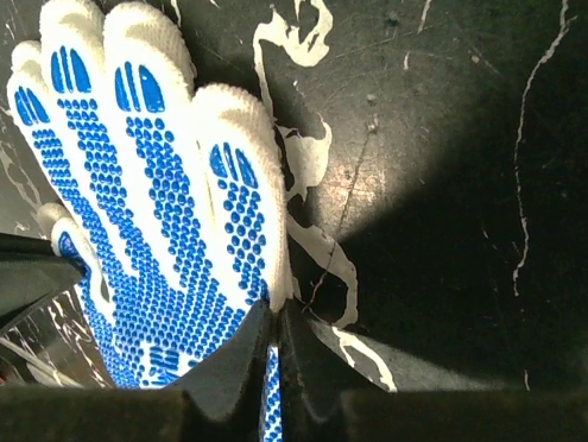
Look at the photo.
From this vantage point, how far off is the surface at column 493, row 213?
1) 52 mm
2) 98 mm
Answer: 2
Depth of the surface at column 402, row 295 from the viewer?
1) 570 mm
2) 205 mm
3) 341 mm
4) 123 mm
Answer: 4
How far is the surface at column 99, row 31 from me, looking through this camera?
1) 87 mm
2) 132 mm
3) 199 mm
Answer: 2
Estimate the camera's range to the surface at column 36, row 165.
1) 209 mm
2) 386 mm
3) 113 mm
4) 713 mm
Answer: 1
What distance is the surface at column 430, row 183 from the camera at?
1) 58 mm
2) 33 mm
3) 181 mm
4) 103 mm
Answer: 4
